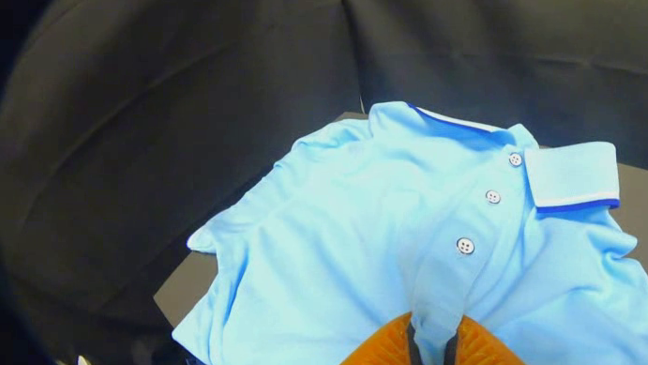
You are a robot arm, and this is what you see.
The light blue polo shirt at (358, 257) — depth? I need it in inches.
Its depth is about 7.5 inches.
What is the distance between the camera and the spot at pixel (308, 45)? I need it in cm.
About 69.3 centimeters.
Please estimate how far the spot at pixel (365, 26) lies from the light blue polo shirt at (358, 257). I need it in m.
0.720 meters
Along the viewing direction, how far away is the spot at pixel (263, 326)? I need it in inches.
The spot at pixel (263, 326) sits about 6.7 inches away.
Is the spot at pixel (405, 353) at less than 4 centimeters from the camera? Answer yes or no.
No
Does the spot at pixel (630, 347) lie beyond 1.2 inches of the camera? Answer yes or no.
Yes
